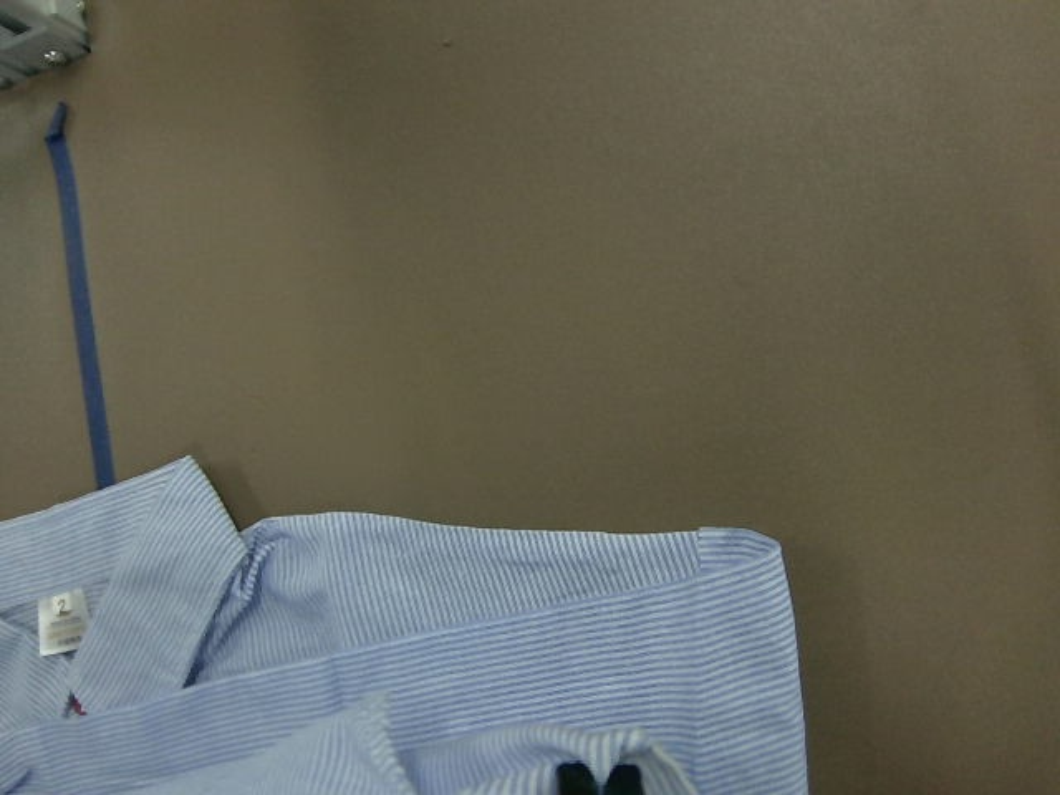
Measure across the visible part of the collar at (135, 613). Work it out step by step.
True size ≈ 8.7 cm
Edge pixels: (93, 494), (164, 692)
Size in the image = √((164 - 93)² + (692 - 494)²) = 210 px
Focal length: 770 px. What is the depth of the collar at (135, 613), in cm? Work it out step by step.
Depth = focal length · true size / size in the image = 770 · 8.7 / 210 = 31.9 cm
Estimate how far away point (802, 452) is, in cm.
24.9
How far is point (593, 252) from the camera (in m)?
0.271
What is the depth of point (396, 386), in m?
0.290
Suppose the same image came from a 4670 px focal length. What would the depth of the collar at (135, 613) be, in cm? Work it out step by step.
Depth = focal length · true size / size in the image = 4670 · 8.7 / 210 = 193.5 cm
